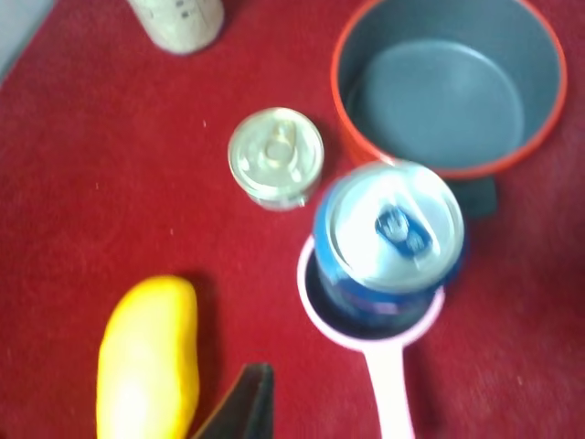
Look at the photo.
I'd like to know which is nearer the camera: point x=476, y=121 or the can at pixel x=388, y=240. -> That's the can at pixel x=388, y=240.
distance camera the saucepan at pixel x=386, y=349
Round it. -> 0.32 m.
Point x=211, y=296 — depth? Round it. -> About 0.39 m.
